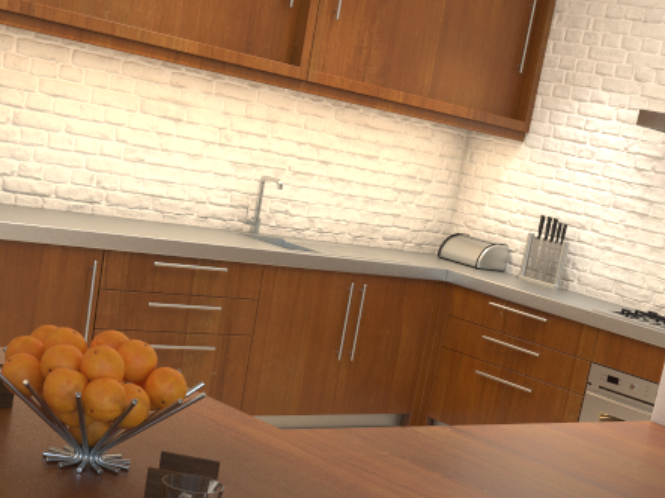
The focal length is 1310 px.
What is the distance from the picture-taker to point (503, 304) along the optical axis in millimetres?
6914

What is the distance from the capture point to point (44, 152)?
20.5 ft

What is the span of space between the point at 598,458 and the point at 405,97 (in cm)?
414

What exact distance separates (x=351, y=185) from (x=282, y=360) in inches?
51.9

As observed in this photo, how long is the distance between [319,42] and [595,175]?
175 centimetres

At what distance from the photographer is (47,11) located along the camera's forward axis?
5.63m

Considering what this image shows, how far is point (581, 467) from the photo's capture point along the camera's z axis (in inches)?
115

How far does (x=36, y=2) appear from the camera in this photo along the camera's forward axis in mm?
5633

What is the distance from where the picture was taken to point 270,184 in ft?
23.3

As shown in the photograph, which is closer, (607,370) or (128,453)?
(128,453)

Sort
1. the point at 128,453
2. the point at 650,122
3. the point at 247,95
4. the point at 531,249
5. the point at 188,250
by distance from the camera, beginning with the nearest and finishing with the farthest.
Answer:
the point at 128,453
the point at 188,250
the point at 650,122
the point at 247,95
the point at 531,249

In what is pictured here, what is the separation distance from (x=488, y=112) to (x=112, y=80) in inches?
85.8

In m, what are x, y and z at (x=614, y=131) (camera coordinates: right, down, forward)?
(1.53, -0.63, 7.22)

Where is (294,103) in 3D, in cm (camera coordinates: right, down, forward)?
(-19, -74, 711)

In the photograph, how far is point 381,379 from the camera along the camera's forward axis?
278 inches

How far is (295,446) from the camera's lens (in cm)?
265

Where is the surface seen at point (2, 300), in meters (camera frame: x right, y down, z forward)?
(-1.33, 0.22, 5.54)

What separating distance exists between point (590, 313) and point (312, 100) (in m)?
1.88

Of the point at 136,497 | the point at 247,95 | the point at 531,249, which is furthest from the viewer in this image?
the point at 531,249

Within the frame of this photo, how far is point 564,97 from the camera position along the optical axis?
7.49 m

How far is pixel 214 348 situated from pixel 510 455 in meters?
3.45

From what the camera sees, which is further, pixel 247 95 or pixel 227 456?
pixel 247 95
